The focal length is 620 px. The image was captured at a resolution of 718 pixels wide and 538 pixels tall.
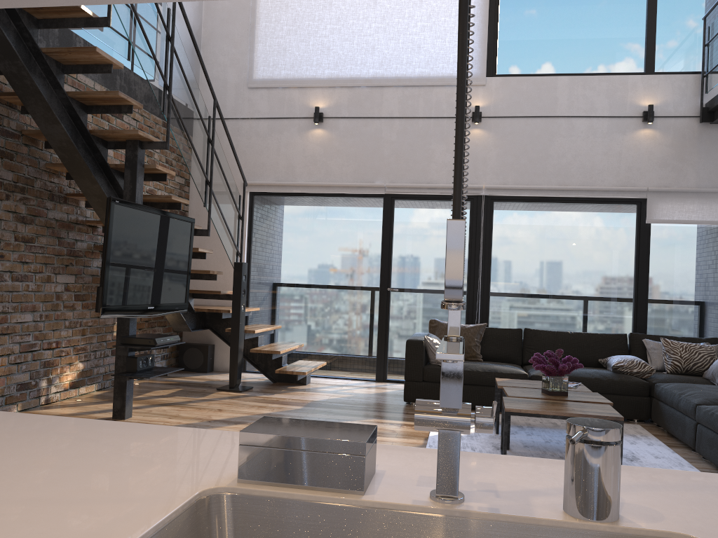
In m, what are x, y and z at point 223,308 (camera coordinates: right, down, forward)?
(-1.38, 0.31, 6.34)

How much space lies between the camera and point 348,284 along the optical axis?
22.5ft

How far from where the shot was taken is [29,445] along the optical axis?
1124mm

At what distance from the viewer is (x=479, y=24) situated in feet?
21.6

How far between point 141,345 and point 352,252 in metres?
3.03

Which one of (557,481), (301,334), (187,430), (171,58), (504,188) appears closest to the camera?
(557,481)

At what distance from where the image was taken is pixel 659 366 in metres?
5.53

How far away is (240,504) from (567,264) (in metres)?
6.04

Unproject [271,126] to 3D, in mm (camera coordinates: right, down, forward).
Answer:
(-978, -1706, 6966)

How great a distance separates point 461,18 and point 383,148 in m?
6.16

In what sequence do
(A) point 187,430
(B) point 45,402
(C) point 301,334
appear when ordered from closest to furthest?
(A) point 187,430
(B) point 45,402
(C) point 301,334

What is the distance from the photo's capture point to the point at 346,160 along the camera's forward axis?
681cm

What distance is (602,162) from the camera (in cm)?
636

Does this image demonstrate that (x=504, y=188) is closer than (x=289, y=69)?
Yes

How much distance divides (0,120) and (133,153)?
87 cm

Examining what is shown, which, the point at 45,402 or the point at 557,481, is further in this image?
the point at 45,402

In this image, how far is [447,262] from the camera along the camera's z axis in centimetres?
77

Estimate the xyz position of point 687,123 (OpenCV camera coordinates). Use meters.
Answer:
(3.29, -1.55, 6.23)

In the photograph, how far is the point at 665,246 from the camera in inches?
249

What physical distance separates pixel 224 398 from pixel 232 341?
0.62 metres

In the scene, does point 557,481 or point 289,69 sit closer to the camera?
point 557,481

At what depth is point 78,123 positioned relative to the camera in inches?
167

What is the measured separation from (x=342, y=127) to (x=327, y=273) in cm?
162
